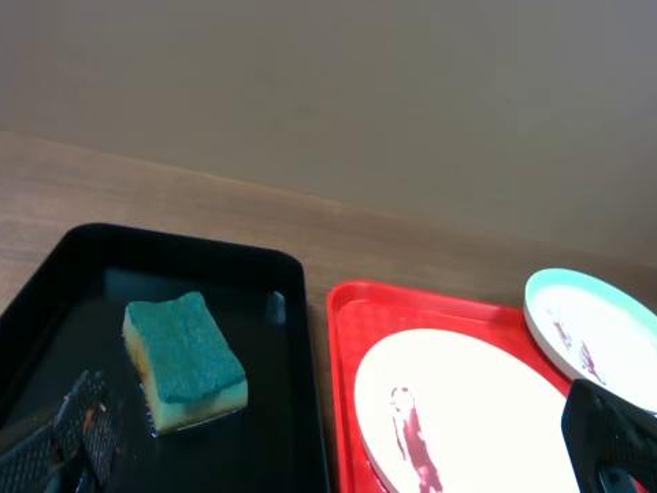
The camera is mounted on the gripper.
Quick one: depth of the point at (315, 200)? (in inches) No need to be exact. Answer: 24in.
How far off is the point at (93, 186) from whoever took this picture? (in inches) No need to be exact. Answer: 19in or so.
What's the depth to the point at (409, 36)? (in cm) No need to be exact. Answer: That's 52cm.
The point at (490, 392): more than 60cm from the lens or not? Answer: No.
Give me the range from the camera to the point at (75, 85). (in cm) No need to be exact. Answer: Approximately 52cm.
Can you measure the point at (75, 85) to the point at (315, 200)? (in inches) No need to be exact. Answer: Around 12in, point to point.
